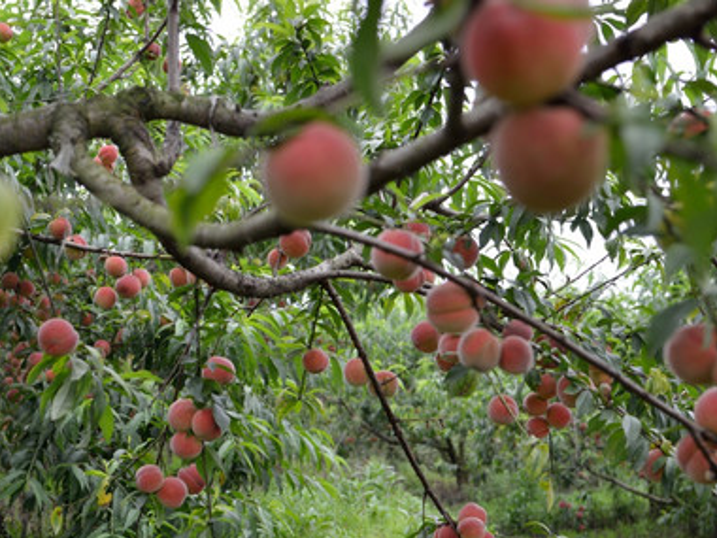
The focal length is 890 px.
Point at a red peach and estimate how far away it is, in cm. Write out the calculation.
Pixel: (550, 157)
Edge pixels: (491, 144), (604, 168)
Apparent size = √((604 - 491)² + (168 - 144)²) = 116 px
Actual size ≈ 6.8 cm
Distance = focal length × actual size / apparent size = 890 × 6.8 / 116 = 52.2 cm
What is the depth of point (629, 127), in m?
0.49
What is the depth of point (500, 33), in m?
0.50
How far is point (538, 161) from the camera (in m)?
0.52
